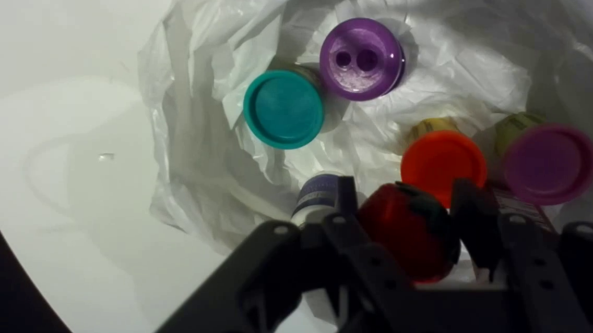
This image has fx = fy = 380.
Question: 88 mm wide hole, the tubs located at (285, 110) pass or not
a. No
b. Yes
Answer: b.

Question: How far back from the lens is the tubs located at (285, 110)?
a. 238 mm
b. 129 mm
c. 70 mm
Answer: a.

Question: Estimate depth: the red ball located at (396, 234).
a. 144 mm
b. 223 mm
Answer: a.

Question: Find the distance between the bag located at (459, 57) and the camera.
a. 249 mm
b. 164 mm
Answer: a.

